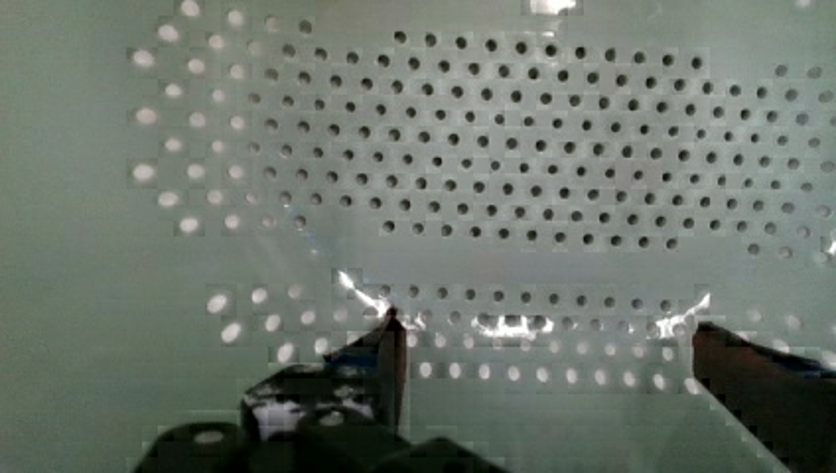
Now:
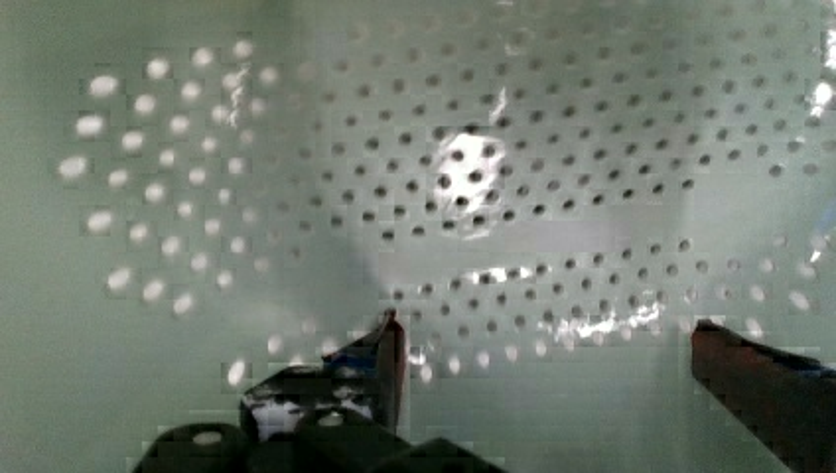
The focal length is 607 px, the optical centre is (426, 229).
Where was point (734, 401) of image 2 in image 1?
on the gripper
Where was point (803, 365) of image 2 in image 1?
on the gripper
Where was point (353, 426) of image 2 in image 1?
on the gripper
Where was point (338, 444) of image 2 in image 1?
on the gripper
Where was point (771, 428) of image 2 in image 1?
on the gripper
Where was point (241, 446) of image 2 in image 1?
on the gripper
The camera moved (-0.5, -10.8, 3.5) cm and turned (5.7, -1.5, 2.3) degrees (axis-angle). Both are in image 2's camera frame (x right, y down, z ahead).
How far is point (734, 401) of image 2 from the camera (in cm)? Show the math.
Match in image 1: it moves with the camera, so can't triangulate
Depth ≈ 15.2 cm
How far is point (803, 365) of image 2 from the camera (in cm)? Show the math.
Match in image 1: it moves with the camera, so can't triangulate
Depth ≈ 13.0 cm
